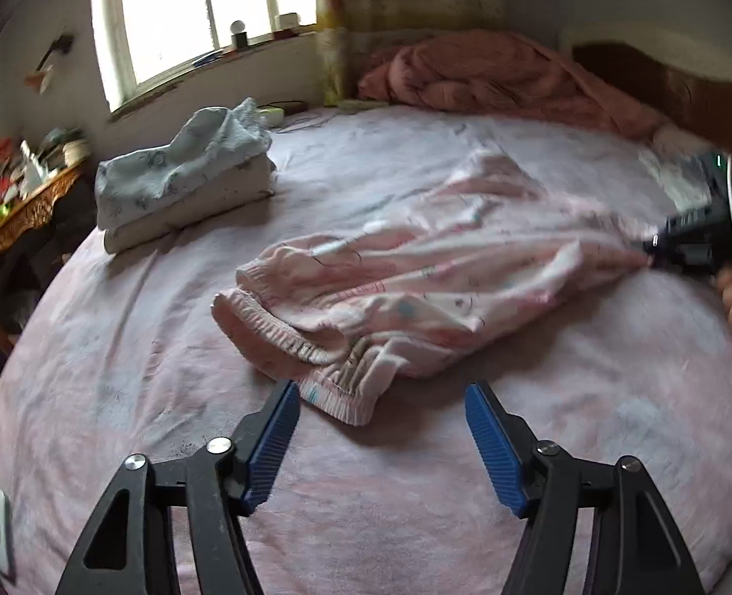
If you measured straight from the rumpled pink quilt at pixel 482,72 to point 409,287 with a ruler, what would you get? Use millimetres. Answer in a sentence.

The 3D distance between the rumpled pink quilt at pixel 482,72 and point 409,287 comes to 967 millimeters.

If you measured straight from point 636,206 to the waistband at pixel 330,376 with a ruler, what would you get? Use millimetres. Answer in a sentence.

The 3D distance between point 636,206 and the waistband at pixel 330,376 comes to 461 millimeters.

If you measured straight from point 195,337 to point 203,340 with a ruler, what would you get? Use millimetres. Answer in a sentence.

The 3D distance between point 195,337 and point 203,340 comes to 10 millimeters.

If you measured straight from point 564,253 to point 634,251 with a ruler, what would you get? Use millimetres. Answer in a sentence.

The 3D distance between point 564,253 and point 634,251 comes to 108 millimeters.

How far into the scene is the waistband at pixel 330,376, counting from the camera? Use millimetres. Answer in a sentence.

The depth at the waistband at pixel 330,376 is 161 millimeters.

